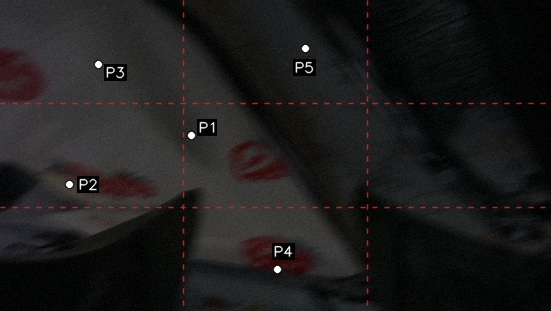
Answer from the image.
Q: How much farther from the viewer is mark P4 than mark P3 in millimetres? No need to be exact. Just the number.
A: 158
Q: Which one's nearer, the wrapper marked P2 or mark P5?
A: mark P5
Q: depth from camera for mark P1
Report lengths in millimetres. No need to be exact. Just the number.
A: 138
